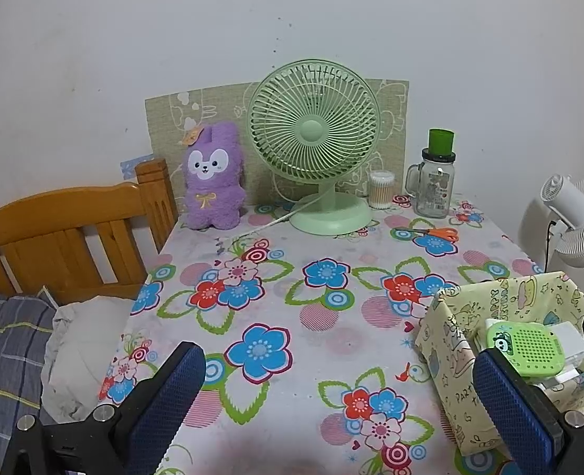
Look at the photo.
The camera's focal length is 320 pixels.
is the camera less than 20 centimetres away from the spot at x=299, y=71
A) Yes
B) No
B
